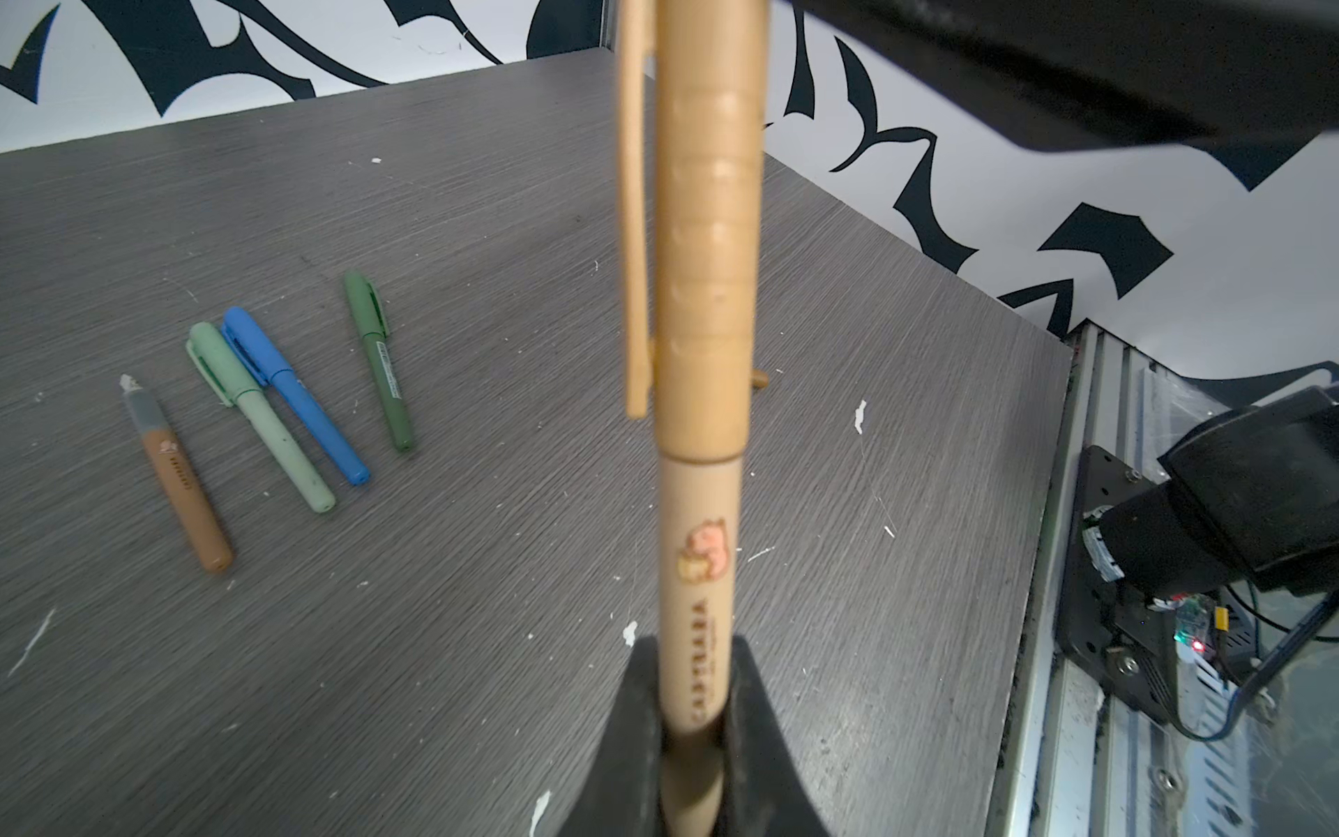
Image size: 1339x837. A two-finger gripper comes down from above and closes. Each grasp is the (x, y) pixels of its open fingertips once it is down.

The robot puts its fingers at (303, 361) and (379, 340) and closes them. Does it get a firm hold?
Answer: No

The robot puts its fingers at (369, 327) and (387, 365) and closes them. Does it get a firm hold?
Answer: No

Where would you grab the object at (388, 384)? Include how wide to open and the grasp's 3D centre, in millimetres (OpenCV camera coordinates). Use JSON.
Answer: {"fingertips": [[345, 365], [407, 352]], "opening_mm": 35, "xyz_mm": [-196, -24, 295]}

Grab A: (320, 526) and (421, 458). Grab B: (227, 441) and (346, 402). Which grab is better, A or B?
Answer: B

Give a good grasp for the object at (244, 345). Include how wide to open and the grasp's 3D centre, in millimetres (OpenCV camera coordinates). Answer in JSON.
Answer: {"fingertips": [[225, 434], [329, 384]], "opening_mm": 51, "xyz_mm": [-229, 4, 262]}

